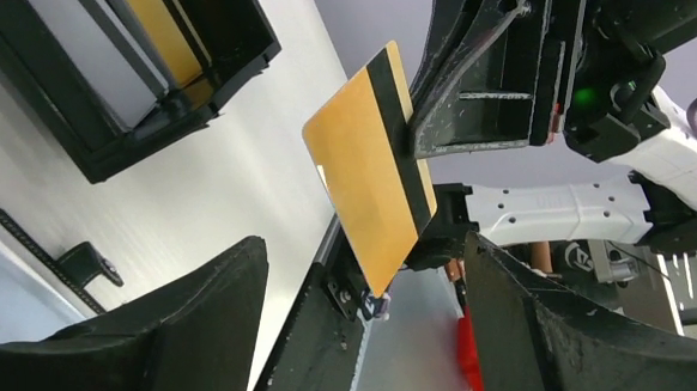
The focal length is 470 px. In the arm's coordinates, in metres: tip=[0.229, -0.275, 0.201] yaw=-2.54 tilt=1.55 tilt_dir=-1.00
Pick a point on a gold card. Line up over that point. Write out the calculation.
Gold card: pixel (365, 166)
Going straight down, the gripper lands at: (14, 337)
Error right in the image: about -0.008 m (measured parallel to the ground, though from here the point appears right of the landing spot)
Error up in the image: about 0.026 m
Image right, in the arm's axes = (cos(yaw), sin(yaw)) = (cos(-2.54), sin(-2.54)) = (-0.824, -0.566)
Image up, in the arm's axes = (-sin(yaw), cos(yaw)) = (0.566, -0.824)
Move = error right * image right + error up * image up = -0.008 * (-0.824, -0.566) + 0.026 * (0.566, -0.824) = (0.021, -0.017) m
New position = tip + move = (0.229, -0.275) + (0.021, -0.017) = (0.250, -0.292) m
Distance to move = sqrt(0.021^2 + (-0.017)^2) = 0.027 m
Already lined up (within 0.02 m)? 0.027 >= 0.02, so no
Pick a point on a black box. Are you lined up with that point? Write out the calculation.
Black box: pixel (188, 112)
Going straight down, the gripper lands at: (14, 337)
Error right in the image: about 0.000 m
Error up in the image: about 0.117 m
Image right, in the arm's axes = (cos(yaw), sin(yaw)) = (cos(-2.54), sin(-2.54)) = (-0.824, -0.566)
Image up, in the arm's axes = (-sin(yaw), cos(yaw)) = (0.566, -0.824)
Move = error right * image right + error up * image up = 0.000 * (-0.824, -0.566) + 0.117 * (0.566, -0.824) = (0.066, -0.096) m
New position = tip + move = (0.229, -0.275) + (0.066, -0.096) = (0.295, -0.371) m
Distance to move = sqrt(0.066^2 + (-0.096)^2) = 0.116 m
Lined up (within 0.02 m)? 0.116 >= 0.02, so no
